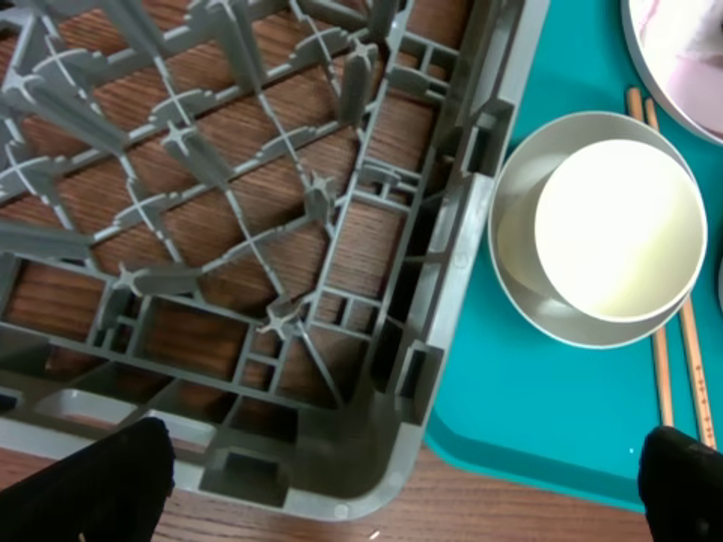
**Question:** Along the approach direction, how far must the gripper still advance to reach the white bowl @ column 610, row 226 in meters? Leave out the unit.
**Answer:** 0.123

**Question:** lateral offset of the white bowl @ column 610, row 226 from the gripper fingers in meters? Leave out the unit. Use signs: + is right.
**Answer:** 0.086

